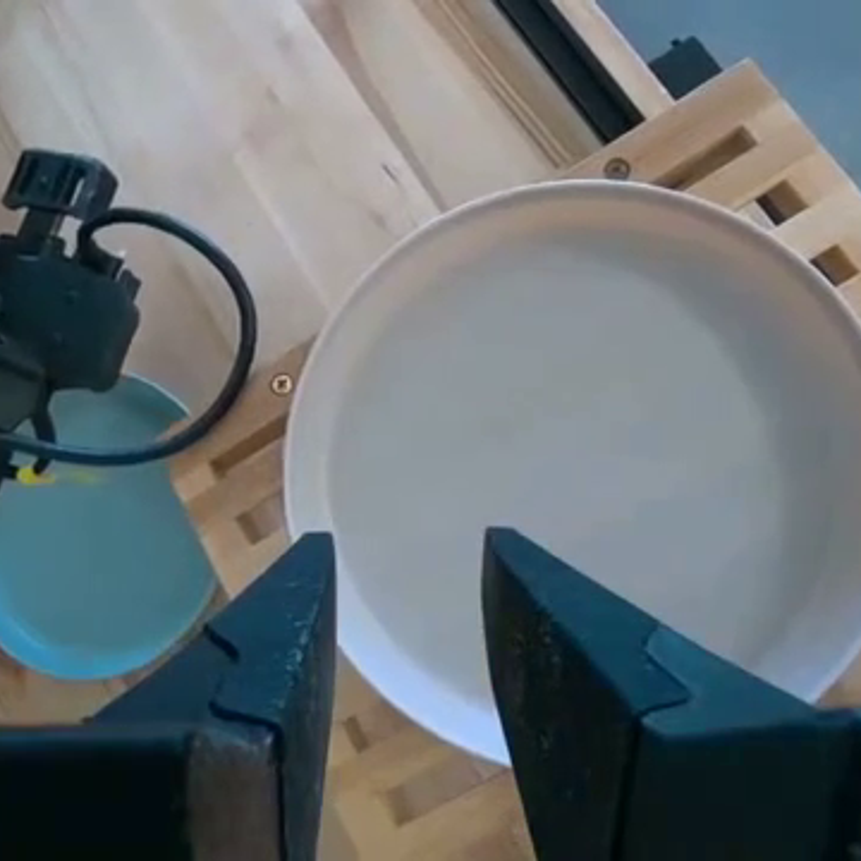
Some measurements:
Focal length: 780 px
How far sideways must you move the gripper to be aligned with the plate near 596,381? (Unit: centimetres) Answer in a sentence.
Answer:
The horizontal offset in the image from the tool tip to the plate near 596,381 is 7.6 cm right.
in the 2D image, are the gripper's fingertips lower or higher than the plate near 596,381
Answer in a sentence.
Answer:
The gripper's fingertips are lower in the 2D image.
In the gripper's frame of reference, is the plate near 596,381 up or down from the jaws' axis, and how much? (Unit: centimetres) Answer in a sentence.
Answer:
The TCP, moving up or down in the tool frame to center on the plate near 596,381, needs to go 2.0 cm down.
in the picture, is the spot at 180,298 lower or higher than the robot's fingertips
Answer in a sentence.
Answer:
In the picture, the spot at 180,298 appears higher than the robot's fingertips.
